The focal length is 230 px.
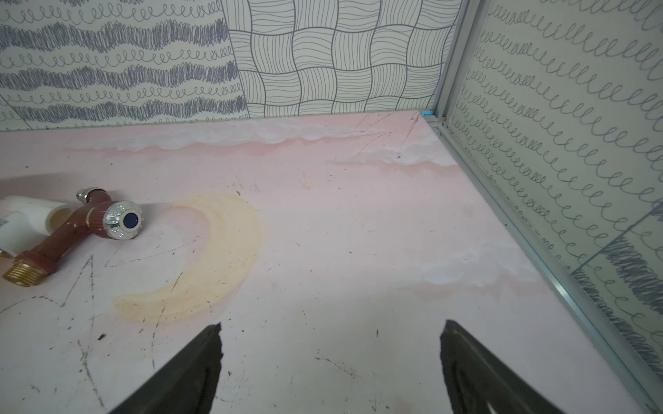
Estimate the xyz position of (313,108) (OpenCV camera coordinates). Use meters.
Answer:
(-0.029, -0.177, 0.471)

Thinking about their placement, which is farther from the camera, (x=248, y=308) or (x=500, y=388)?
(x=248, y=308)

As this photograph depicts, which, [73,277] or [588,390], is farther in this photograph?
[73,277]

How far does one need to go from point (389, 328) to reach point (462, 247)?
11.6 cm

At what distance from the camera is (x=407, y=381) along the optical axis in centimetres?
16.7

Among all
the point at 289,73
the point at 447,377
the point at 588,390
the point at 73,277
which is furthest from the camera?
the point at 289,73

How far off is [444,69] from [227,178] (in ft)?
1.424

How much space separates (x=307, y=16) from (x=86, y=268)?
0.421 metres

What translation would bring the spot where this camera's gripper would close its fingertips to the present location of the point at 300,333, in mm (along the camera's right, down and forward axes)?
(-23, 49, 94)

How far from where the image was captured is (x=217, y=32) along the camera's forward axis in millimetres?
373

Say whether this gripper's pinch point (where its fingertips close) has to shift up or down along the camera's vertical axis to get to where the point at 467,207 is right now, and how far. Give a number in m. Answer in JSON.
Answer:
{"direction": "up", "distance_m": 0.045}

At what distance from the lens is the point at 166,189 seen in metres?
0.305

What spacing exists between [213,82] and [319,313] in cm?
41.6

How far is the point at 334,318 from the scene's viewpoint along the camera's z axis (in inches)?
7.72

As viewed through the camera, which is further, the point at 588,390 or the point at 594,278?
the point at 594,278

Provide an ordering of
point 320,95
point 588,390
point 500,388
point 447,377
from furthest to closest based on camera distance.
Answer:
point 320,95 > point 588,390 > point 447,377 > point 500,388

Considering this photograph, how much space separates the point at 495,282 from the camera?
0.217 m

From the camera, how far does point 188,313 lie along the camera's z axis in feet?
0.656

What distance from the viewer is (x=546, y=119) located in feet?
0.946

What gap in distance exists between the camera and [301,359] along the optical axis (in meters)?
0.176

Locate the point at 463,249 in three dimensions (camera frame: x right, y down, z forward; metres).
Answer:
(0.140, 0.046, 0.240)

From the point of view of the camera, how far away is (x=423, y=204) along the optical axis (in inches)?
11.18

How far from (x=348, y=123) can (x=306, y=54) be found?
0.438ft

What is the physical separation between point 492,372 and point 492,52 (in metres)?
0.451

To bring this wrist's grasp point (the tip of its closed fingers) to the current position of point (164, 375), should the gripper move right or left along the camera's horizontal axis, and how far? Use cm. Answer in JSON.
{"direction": "left", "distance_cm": 4.9}

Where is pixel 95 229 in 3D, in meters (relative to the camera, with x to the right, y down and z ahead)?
(-0.231, 0.025, 0.229)

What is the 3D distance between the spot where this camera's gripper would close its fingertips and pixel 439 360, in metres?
0.131
